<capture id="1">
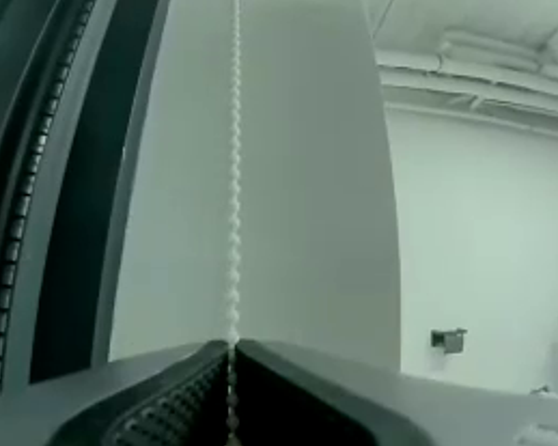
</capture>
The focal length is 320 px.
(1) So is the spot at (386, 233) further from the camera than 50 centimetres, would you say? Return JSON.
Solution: {"estimate": false}
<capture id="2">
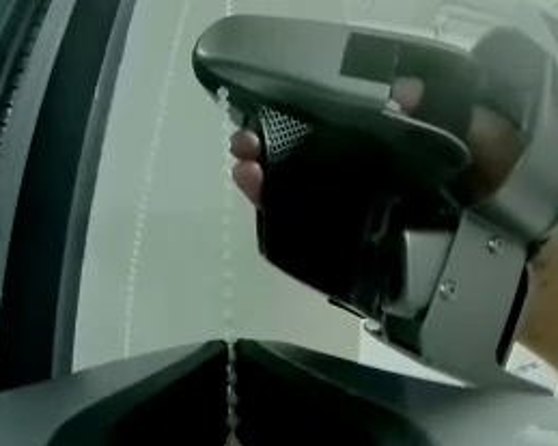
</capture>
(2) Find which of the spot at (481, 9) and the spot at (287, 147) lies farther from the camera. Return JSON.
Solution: {"estimate": "spot at (481, 9)"}
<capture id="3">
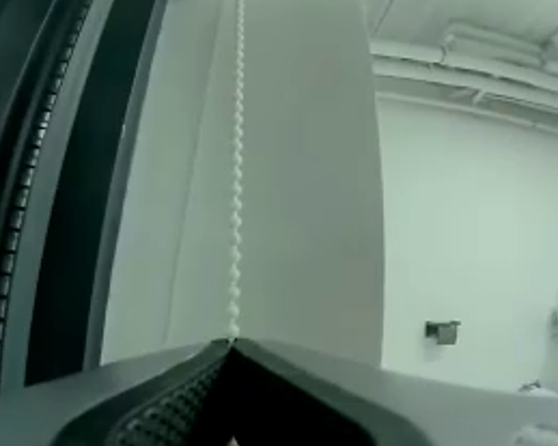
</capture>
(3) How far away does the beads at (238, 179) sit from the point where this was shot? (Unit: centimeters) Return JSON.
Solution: {"estimate_cm": 27.7}
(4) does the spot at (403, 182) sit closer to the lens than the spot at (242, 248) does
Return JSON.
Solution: {"estimate": false}
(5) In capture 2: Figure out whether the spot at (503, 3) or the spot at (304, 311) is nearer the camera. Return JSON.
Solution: {"estimate": "spot at (304, 311)"}
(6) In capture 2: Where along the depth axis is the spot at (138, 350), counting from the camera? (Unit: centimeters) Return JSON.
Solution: {"estimate_cm": 23.8}
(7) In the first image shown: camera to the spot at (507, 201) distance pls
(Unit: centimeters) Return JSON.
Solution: {"estimate_cm": 219.9}
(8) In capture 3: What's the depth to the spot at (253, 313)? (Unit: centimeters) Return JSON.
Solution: {"estimate_cm": 26.0}
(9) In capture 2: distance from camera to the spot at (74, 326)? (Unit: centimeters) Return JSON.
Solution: {"estimate_cm": 22.4}
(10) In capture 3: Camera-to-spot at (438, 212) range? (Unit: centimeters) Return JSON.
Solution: {"estimate_cm": 209.6}
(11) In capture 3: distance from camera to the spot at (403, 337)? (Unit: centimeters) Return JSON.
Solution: {"estimate_cm": 191.7}
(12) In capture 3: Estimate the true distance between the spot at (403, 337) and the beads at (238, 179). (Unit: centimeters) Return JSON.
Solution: {"estimate_cm": 196.5}
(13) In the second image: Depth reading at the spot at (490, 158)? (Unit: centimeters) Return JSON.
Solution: {"estimate_cm": 9.2}
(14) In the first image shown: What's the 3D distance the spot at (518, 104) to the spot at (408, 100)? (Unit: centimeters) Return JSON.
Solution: {"estimate_cm": 88.7}
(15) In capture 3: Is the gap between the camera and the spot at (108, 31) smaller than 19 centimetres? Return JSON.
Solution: {"estimate": false}
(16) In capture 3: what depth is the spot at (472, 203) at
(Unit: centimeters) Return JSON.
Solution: {"estimate_cm": 215.1}
